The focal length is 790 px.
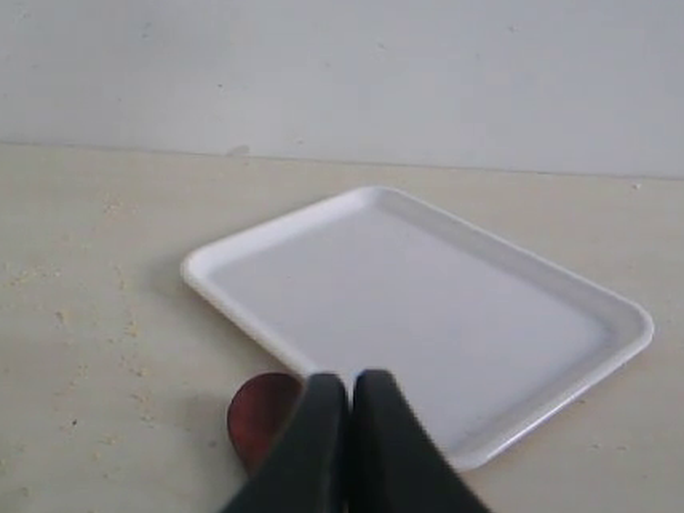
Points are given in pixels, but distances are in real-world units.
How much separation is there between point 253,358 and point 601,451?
0.196 meters

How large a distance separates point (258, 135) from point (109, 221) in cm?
16.0

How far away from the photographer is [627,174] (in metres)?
0.665

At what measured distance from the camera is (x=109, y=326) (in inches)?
19.43

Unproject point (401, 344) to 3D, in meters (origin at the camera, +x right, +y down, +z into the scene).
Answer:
(0.036, 0.052, 0.469)

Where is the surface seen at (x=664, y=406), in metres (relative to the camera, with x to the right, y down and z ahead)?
(0.171, 0.079, 0.422)

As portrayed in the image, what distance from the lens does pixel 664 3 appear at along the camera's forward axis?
0.583 meters

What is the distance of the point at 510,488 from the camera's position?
0.376 m

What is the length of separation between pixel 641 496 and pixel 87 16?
0.563 meters

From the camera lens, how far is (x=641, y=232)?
1.913 feet

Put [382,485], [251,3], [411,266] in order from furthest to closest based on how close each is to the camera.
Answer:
1. [251,3]
2. [411,266]
3. [382,485]

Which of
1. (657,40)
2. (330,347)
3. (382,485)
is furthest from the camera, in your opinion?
(657,40)

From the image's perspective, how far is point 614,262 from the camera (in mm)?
547

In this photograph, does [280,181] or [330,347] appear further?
[280,181]

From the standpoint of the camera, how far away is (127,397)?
437 millimetres

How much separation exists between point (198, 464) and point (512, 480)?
0.497ft

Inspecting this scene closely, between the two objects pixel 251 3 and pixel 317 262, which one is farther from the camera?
pixel 251 3

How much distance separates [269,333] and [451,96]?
0.289m

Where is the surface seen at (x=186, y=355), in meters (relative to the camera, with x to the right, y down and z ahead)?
(-0.091, 0.058, 0.467)

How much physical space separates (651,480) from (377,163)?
38.7 cm

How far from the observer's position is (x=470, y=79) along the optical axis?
2.105ft

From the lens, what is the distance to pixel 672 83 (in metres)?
0.615

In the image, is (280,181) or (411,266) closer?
(411,266)
